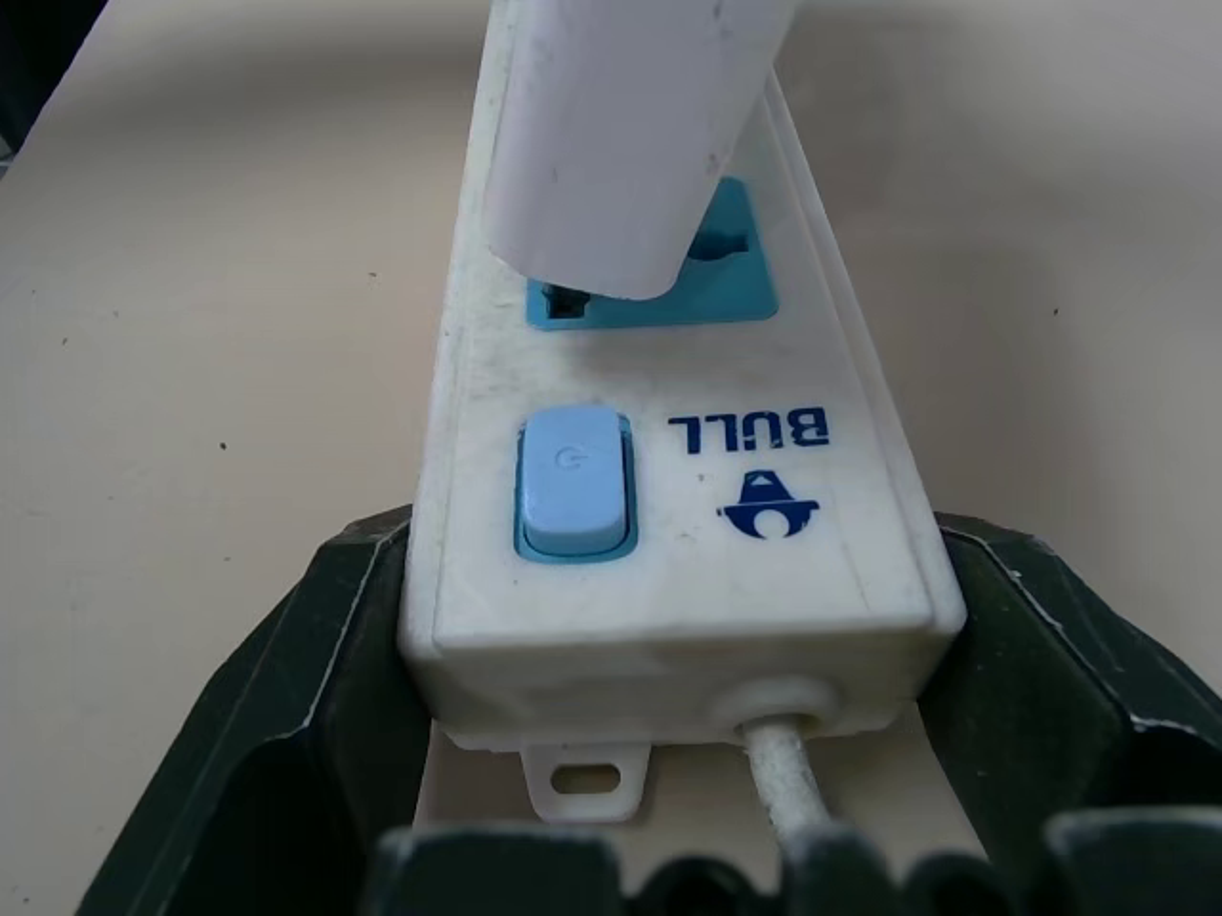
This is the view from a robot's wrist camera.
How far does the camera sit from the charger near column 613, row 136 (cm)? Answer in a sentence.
The charger near column 613, row 136 sits 7.2 cm from the camera.
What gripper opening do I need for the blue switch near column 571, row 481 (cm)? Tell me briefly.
The blue switch near column 571, row 481 measures 1.2 cm across.
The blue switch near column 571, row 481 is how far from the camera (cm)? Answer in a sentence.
The z-distance from the camera to the blue switch near column 571, row 481 is 7.8 cm.
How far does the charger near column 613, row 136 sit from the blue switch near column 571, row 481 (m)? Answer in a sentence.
The distance of the blue switch near column 571, row 481 from the charger near column 613, row 136 is about 0.034 m.
